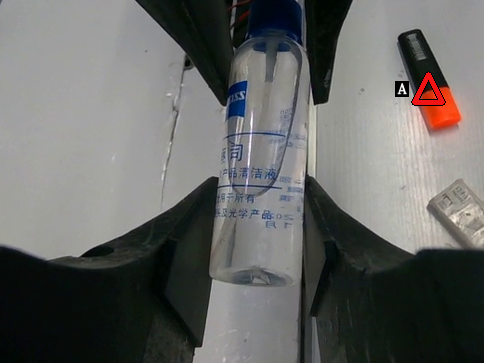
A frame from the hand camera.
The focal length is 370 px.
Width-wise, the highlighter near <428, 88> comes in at 1.1 in.
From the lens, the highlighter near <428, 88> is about 12.8 in away.
